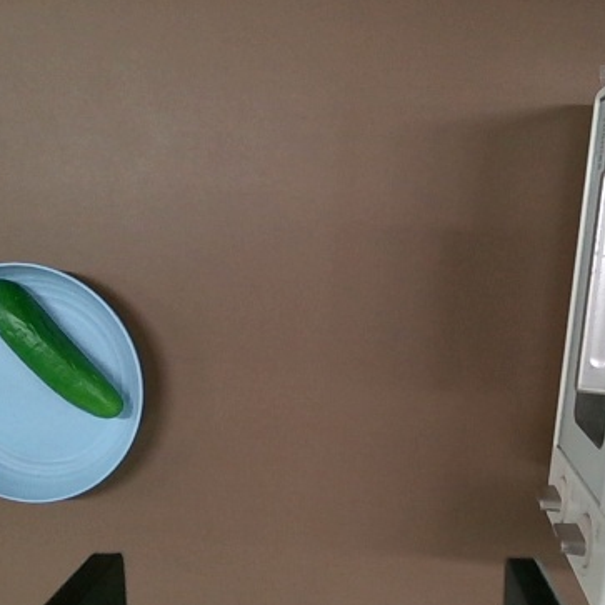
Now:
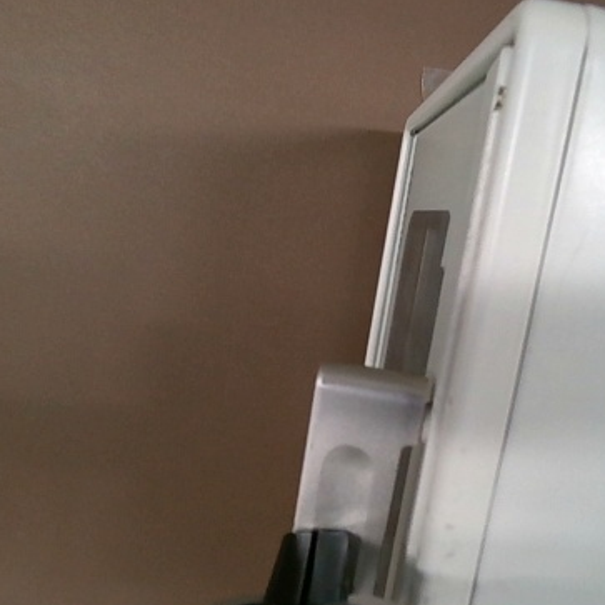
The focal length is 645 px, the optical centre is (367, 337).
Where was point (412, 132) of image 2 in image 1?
[601, 100]
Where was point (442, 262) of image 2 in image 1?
out of view
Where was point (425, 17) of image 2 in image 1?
[598, 37]
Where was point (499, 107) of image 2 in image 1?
out of view
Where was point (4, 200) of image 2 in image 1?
[366, 164]
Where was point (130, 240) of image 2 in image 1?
[434, 180]
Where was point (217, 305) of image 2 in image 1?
[483, 214]
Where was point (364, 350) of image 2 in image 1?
[571, 236]
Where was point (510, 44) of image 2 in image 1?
out of view
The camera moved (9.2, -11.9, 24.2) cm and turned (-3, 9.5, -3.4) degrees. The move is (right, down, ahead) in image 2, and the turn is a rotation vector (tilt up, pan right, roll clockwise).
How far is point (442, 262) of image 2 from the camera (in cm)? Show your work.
Same point in image 1: out of view, so can't triangulate
Estimated depth ≈ 16.7 cm
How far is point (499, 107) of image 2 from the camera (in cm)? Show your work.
Same point in image 1: out of view, so can't triangulate
Estimated depth ≈ 12.4 cm
